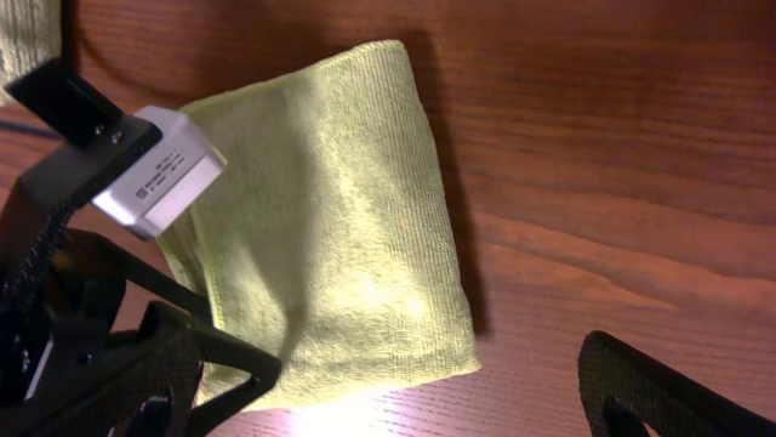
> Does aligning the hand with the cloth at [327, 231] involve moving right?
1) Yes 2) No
2)
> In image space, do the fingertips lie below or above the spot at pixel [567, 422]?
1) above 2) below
1)
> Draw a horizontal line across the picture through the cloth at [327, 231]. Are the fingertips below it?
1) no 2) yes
2)
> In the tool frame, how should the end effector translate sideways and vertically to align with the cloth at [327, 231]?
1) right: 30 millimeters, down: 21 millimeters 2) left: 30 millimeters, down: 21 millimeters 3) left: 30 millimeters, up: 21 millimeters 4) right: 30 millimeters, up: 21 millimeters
2)
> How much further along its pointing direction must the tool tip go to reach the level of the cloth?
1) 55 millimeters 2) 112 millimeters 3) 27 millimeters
2)
